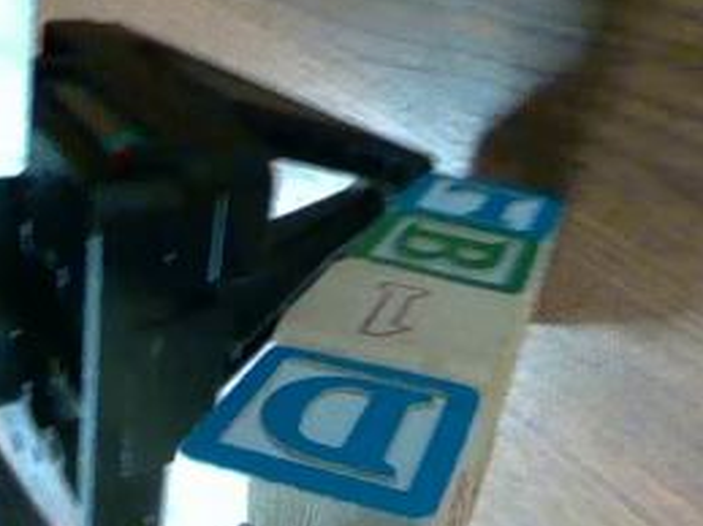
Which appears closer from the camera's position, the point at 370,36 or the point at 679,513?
the point at 679,513

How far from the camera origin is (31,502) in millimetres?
473

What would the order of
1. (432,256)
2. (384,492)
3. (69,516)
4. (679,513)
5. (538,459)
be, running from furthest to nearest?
(538,459) > (679,513) > (432,256) > (69,516) > (384,492)

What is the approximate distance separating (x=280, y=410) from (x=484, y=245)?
0.066 metres

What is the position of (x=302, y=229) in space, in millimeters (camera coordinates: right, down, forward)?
(-11, -7, 188)

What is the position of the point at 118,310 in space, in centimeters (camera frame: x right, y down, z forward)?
(-3.0, 0.6, 11.1)

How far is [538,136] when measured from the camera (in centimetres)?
19.5

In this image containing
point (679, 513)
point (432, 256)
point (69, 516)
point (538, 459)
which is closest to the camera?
point (69, 516)

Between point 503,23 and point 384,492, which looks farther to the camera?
point 503,23

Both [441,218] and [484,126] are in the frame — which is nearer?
[441,218]

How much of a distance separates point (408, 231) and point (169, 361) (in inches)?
2.44

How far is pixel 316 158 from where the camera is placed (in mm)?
169

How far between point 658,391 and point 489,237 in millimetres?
51

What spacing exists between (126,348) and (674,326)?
0.114 m

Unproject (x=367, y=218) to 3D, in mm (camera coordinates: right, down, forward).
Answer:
(3, -10, 190)

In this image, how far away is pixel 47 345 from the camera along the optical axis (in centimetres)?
12.7

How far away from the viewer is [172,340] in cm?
11.9

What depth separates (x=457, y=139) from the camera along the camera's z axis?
8.30 inches

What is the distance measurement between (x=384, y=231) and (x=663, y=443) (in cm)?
7.4

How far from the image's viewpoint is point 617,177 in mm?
183

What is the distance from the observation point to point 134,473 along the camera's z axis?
0.126m

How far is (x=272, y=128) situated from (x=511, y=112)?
0.065 m

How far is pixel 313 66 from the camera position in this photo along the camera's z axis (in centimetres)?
24.2
